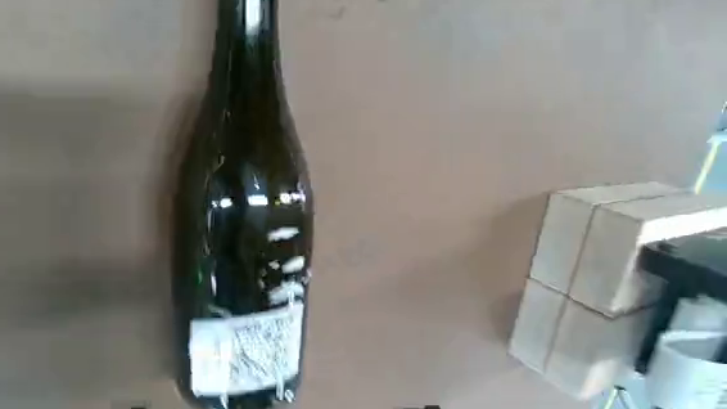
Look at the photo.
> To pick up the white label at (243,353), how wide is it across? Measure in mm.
67 mm
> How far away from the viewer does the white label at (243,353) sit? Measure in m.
0.282 m
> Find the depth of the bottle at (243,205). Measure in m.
0.261 m
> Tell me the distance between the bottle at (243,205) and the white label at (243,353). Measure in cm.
8.4 cm
